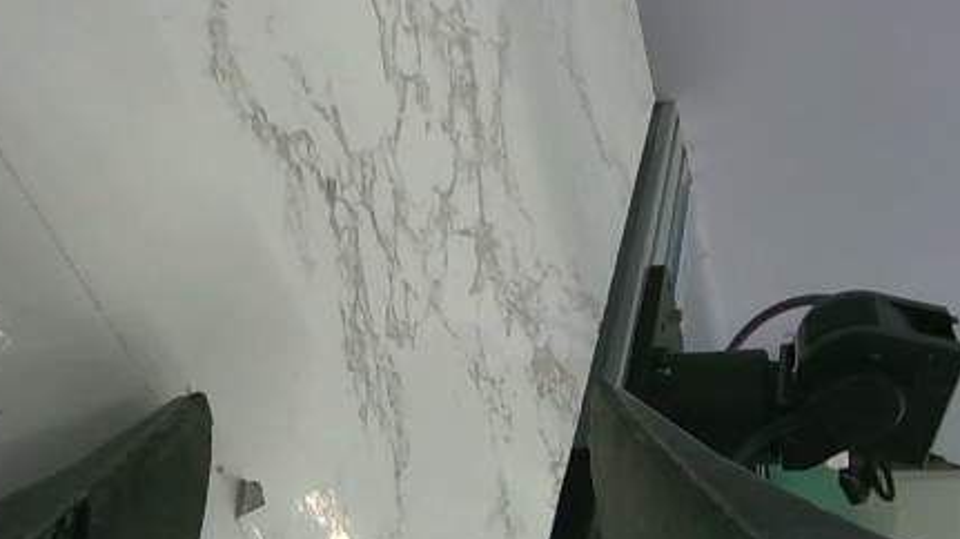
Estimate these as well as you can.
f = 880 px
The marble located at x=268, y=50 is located 8.9 centimeters from the end effector's fingertips.
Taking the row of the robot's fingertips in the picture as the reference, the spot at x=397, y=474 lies below it.
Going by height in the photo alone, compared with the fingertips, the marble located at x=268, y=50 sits higher.
